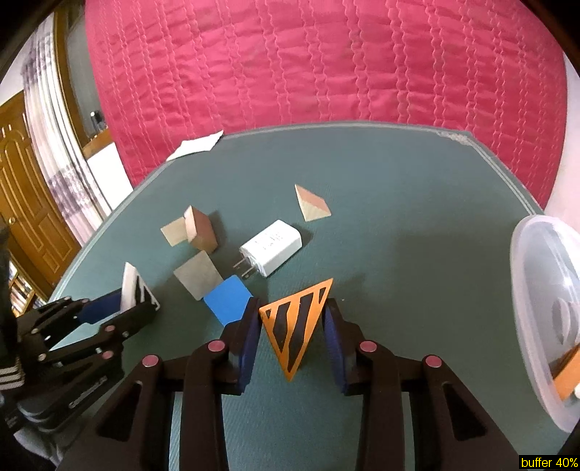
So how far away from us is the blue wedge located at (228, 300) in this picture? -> 14.8 centimetres
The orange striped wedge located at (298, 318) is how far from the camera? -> 10.8 centimetres
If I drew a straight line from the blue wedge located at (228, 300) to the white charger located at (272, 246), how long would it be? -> 5.4 centimetres
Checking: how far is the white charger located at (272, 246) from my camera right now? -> 17.5 centimetres
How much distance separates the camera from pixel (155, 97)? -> 49.6 centimetres
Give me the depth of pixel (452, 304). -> 13.0 centimetres
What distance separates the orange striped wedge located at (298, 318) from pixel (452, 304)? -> 11.9 centimetres
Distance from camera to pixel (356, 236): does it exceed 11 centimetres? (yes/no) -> yes
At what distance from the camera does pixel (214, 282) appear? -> 17.7 centimetres
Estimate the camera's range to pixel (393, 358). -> 6.8 centimetres
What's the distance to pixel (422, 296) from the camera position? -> 14.2 centimetres
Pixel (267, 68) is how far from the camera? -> 41.8 centimetres
